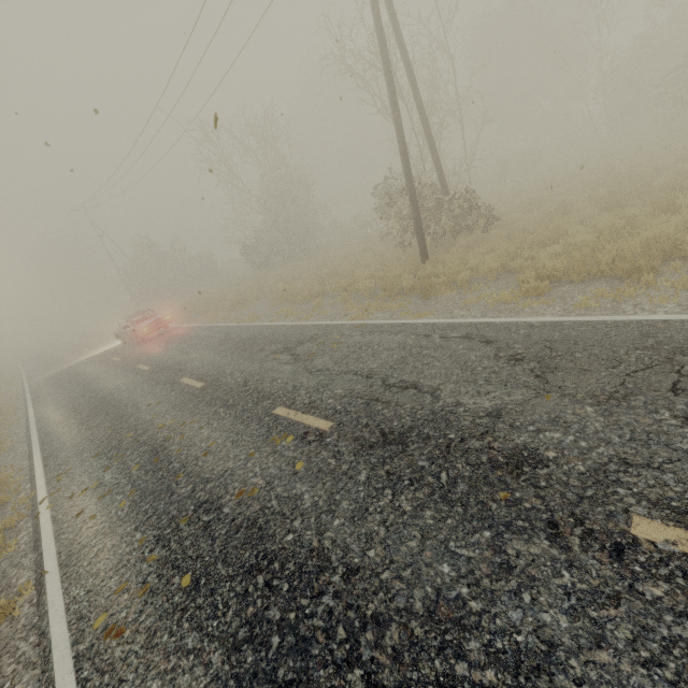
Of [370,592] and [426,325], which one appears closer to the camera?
[370,592]

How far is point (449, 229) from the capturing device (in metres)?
12.7

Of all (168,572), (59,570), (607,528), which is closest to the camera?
(607,528)

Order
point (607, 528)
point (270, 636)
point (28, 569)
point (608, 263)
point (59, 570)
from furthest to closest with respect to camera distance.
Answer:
point (608, 263) → point (28, 569) → point (59, 570) → point (270, 636) → point (607, 528)

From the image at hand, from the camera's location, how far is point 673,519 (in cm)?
252

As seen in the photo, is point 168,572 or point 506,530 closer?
point 506,530

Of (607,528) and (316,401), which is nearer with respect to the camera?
(607,528)

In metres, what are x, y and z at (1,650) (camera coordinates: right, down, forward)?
(-3.99, 3.58, 4.01)

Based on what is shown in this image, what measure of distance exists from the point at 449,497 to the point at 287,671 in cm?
191

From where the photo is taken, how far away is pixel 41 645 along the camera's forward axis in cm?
381

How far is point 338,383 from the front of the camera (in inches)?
247

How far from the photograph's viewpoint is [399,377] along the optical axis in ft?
18.7

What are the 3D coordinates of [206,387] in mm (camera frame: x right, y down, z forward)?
(-3393, 1078, 8516)

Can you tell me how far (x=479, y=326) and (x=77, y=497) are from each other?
7979 millimetres

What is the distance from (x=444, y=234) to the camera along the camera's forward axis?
1373cm

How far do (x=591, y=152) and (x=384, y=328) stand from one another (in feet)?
74.5

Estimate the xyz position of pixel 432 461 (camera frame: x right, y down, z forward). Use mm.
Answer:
(986, 1309, 3824)

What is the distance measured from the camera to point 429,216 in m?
13.5

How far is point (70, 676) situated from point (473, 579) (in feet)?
12.8

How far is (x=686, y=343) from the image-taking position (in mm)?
4137

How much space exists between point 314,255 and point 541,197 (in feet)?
48.8

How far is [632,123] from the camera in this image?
24.2 m
